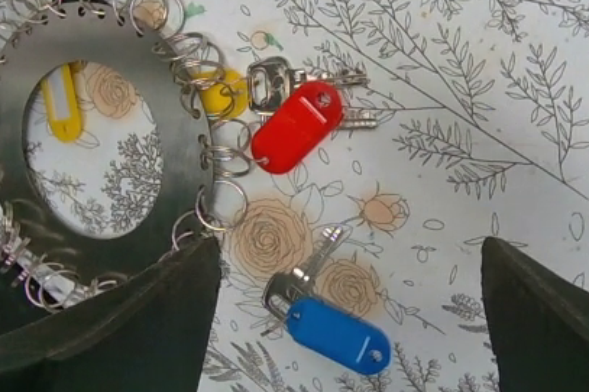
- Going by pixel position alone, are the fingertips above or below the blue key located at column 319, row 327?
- above
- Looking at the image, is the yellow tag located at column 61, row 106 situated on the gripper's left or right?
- left
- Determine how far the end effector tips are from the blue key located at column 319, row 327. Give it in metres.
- 0.111 m
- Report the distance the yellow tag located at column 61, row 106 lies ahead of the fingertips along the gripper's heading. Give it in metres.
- 0.125 m
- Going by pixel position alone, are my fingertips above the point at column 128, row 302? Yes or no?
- yes
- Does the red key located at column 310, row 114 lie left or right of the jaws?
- left
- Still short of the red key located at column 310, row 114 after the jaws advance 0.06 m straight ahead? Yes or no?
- yes
